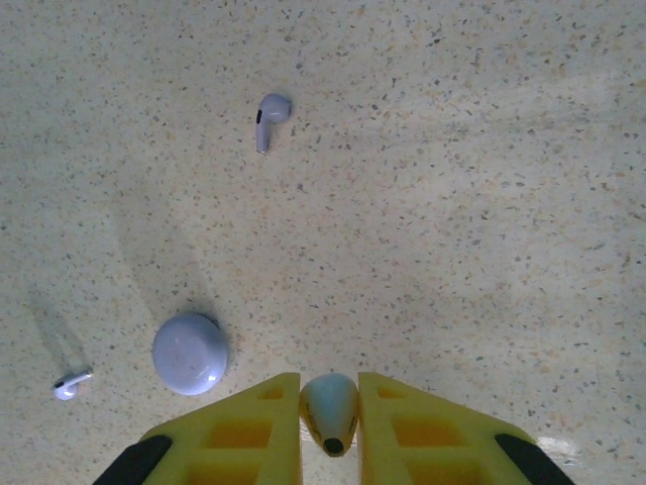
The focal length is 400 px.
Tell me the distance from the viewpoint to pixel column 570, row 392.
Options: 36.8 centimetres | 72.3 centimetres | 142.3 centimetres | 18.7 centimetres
18.7 centimetres
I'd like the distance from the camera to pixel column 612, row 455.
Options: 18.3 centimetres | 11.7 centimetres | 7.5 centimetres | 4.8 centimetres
18.3 centimetres
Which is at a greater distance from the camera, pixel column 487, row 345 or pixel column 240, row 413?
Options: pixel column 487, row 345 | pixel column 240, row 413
pixel column 487, row 345
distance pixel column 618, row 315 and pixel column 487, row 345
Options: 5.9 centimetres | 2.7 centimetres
5.9 centimetres
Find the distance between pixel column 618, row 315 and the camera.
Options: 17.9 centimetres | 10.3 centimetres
17.9 centimetres
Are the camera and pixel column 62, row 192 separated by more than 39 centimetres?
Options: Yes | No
No
